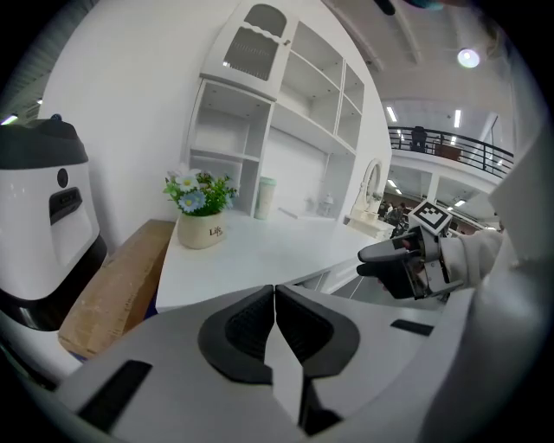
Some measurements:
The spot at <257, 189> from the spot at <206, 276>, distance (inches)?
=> 15.6 inches.
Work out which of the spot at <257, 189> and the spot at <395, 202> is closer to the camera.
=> The spot at <257, 189>.
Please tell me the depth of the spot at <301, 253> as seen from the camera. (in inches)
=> 14.5 inches.
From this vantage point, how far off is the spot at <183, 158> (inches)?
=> 13.8 inches.
